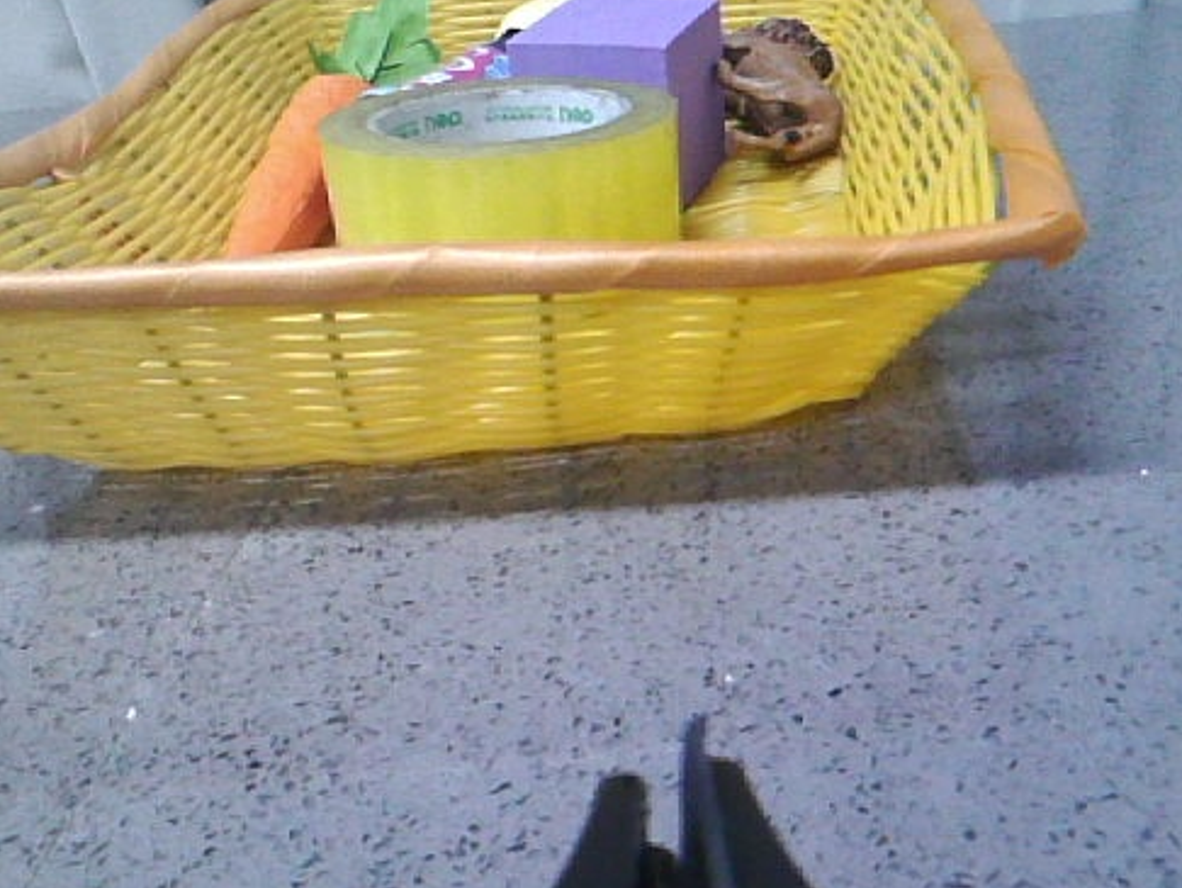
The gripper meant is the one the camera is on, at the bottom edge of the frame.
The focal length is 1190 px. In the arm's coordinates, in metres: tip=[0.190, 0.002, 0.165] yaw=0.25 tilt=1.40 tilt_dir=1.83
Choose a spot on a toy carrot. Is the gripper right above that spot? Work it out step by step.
Toy carrot: pixel (290, 154)
Going straight down, the gripper lands: below the image
Gap right in the image ≈ -0.135 m
Gap up in the image ≈ 0.361 m
Image right, in the arm's axes = (cos(yaw), sin(yaw)) = (cos(0.25), sin(0.25)) = (0.969, 0.247)
Image up, in the arm's axes = (-sin(yaw), cos(yaw)) = (-0.247, 0.969)
Move = gap right * image right + gap up * image up = -0.135 * (0.969, 0.247) + 0.361 * (-0.247, 0.969) = (-0.220, 0.316) m
Target = tip + move = (0.190, 0.002) + (-0.220, 0.316) = (-0.030, 0.318) m
Length of the move = sqrt((-0.220)^2 + 0.316^2) = 0.385 m
Lined up (within 0.02 m)? 0.385 >= 0.02, so no
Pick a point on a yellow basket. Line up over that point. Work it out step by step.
Yellow basket: pixel (490, 344)
Going straight down, the gripper lands: below the image
Gap right in the image ≈ -0.041 m
Gap up in the image ≈ 0.169 m
Image right, in the arm's axes = (cos(yaw), sin(yaw)) = (cos(0.25), sin(0.25)) = (0.969, 0.247)
Image up, in the arm's axes = (-sin(yaw), cos(yaw)) = (-0.247, 0.969)
Move = gap right * image right + gap up * image up = -0.041 * (0.969, 0.247) + 0.169 * (-0.247, 0.969) = (-0.081, 0.154) m
Target = tip + move = (0.190, 0.002) + (-0.081, 0.154) = (0.109, 0.156) m
Length of the move = sqrt((-0.081)^2 + 0.154^2) = 0.174 m
Lined up already (within 0.02 m)? 0.174 >= 0.02, so no
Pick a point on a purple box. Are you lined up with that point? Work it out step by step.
Purple box: pixel (623, 57)
Going straight down, the gripper lands: below the image
Gap right in the image ≈ -0.010 m
Gap up in the image ≈ 0.351 m
Image right, in the arm's axes = (cos(yaw), sin(yaw)) = (cos(0.25), sin(0.25)) = (0.969, 0.247)
Image up, in the arm's axes = (-sin(yaw), cos(yaw)) = (-0.247, 0.969)
Move = gap right * image right + gap up * image up = -0.010 * (0.969, 0.247) + 0.351 * (-0.247, 0.969) = (-0.096, 0.338) m
Target = tip + move = (0.190, 0.002) + (-0.096, 0.338) = (0.094, 0.340) m
Length of the move = sqrt((-0.096)^2 + 0.338^2) = 0.351 m
Lined up (within 0.02 m)? 0.351 >= 0.02, so no
